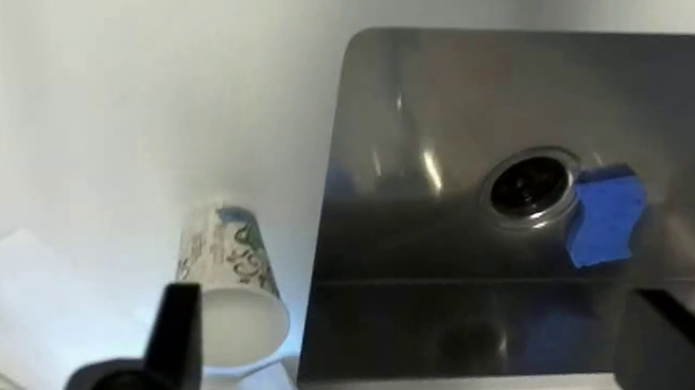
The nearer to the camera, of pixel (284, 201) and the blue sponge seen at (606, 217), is pixel (284, 201).
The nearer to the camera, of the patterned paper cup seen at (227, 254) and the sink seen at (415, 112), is the patterned paper cup.
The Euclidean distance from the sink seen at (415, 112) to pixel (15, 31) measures 43 centimeters.
